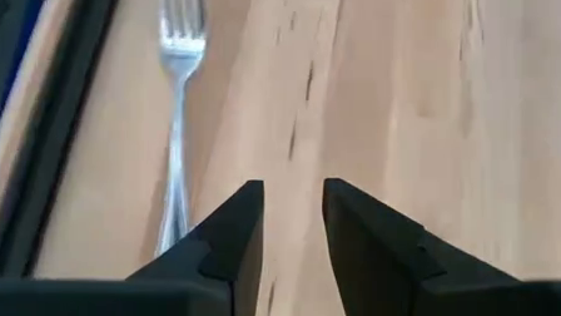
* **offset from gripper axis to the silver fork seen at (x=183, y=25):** left 59mm and up 30mm
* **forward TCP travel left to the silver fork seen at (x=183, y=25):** 166mm
